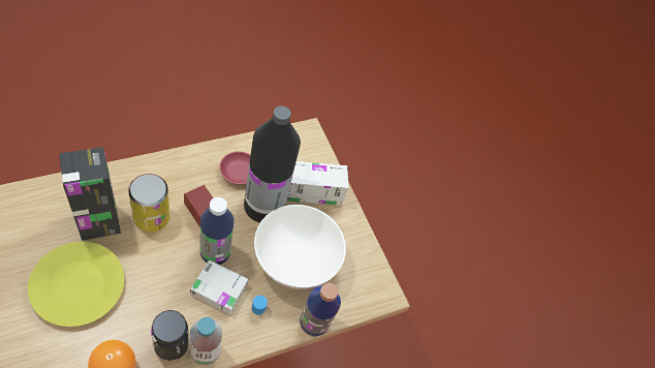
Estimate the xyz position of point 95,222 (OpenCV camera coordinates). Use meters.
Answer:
(-0.443, 0.074, 1.101)

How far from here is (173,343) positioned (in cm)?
97.3

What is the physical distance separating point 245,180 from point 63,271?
0.413 meters

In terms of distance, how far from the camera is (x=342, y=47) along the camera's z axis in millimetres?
2551

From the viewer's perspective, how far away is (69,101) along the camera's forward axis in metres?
2.126

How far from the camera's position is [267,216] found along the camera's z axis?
117.1 cm

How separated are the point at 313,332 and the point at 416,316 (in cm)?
88.8

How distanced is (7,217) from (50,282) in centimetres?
17.5

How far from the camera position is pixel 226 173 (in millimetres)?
1285

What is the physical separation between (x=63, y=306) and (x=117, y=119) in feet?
3.922

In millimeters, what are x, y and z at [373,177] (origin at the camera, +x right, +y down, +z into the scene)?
(171, -25, 2200)

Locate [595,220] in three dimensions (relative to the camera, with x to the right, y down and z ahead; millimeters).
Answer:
(1018, 140, 2286)

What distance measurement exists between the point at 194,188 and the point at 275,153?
0.293 m

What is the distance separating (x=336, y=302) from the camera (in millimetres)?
1038

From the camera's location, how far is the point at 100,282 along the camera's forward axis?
3.597 feet

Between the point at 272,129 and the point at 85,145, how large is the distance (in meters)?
1.265

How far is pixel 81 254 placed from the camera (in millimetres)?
1113

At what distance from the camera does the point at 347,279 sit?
1205mm
